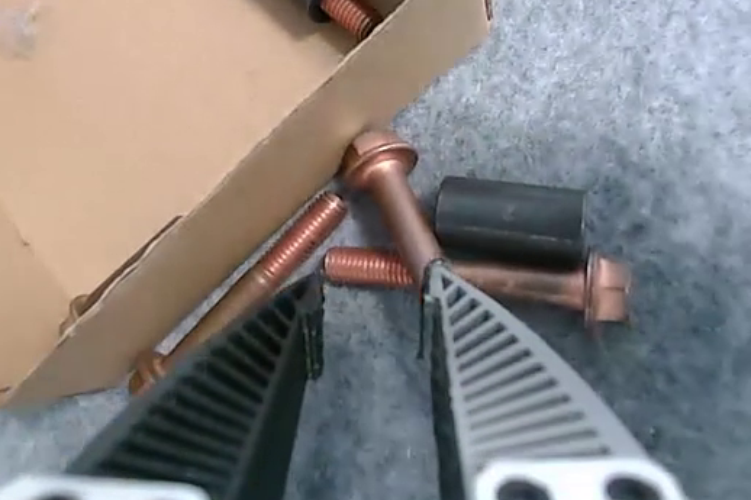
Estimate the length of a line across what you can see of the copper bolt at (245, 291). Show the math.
True size ≈ 7.5 cm
Edges: (133, 393), (344, 202)
Apparent size = √((344 − 133)² + (393 − 202)²) = 285 px
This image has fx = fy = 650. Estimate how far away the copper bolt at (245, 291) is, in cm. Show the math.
Depth = focal length × true size / apparent size = 650 × 7.5 / 285 = 17.1 cm
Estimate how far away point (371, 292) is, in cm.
17.3
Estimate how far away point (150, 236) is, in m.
0.19
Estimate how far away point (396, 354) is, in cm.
16.8
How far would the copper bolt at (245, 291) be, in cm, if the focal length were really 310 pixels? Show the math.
Depth = focal length × true size / apparent size = 310 × 7.5 / 285 = 8.2 cm
